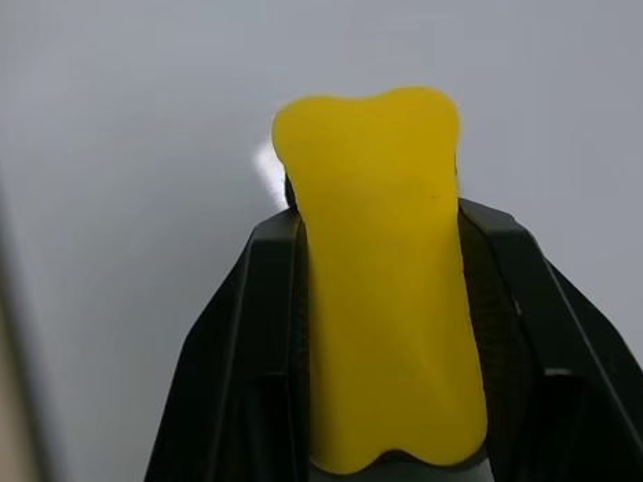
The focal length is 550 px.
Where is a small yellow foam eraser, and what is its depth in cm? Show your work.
Pixel: (366, 161)
Opposite edges: (362, 99), (396, 450)
Span in pixels = √((396 - 362)² + (450 - 99)²) = 353 px
True span ≈ 5.9 cm
Distance = focal length × true span / span in pixels = 550 × 5.9 / 353 = 9.2 cm
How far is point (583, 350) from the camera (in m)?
0.063
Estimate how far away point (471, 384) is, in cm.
7.8
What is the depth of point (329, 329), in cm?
8.3
